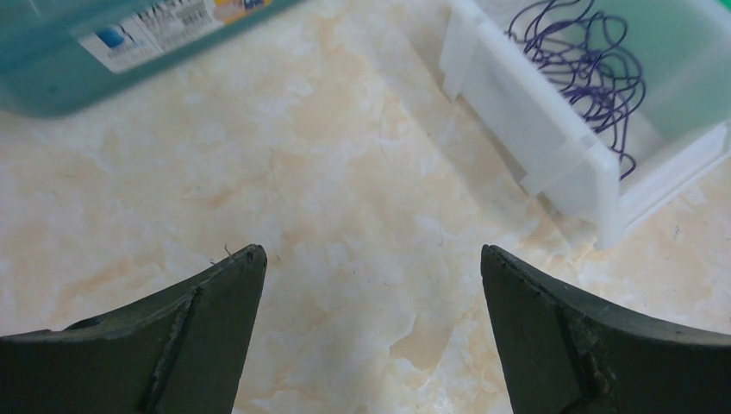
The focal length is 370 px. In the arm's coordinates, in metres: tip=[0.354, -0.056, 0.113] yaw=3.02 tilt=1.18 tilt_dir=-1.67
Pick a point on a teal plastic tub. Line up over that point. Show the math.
Teal plastic tub: at (82, 47)
Going straight down, the gripper lands at: (380, 283)
Gap right in the picture ~ -0.177 m
Gap up in the picture ~ 0.134 m
Picture right, in the arm's axes = (cos(yaw), sin(yaw)) = (cos(3.02), sin(3.02)) = (-0.993, 0.121)
Picture up, in the arm's axes = (-sin(yaw), cos(yaw)) = (-0.121, -0.993)
Move = gap right * picture right + gap up * picture up = -0.177 * (-0.993, 0.121) + 0.134 * (-0.121, -0.993) = (0.160, -0.154) m
Goal = tip + move = (0.354, -0.056) + (0.160, -0.154) = (0.514, -0.210) m
Length of the move = sqrt(0.160**2 + (-0.154)**2) = 0.222 m
Lined up to begin with (within 0.02 m)? 0.222 >= 0.02, so no
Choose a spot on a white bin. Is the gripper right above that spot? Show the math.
White bin: at (678, 36)
Going straight down, the gripper lands at: (380, 283)
Gap right in the picture ~ 0.175 m
Gap up in the picture ~ 0.130 m
Picture right, in the arm's axes = (cos(yaw), sin(yaw)) = (cos(3.02), sin(3.02)) = (-0.993, 0.121)
Picture up, in the arm's axes = (-sin(yaw), cos(yaw)) = (-0.121, -0.993)
Move = gap right * picture right + gap up * picture up = 0.175 * (-0.993, 0.121) + 0.130 * (-0.121, -0.993) = (-0.190, -0.108) m
Goal = tip + move = (0.354, -0.056) + (-0.190, -0.108) = (0.164, -0.164) m
Length of the move = sqrt((-0.190)**2 + (-0.108)**2) = 0.219 m
Lined up (within 0.02 m)? 0.219 >= 0.02, so no
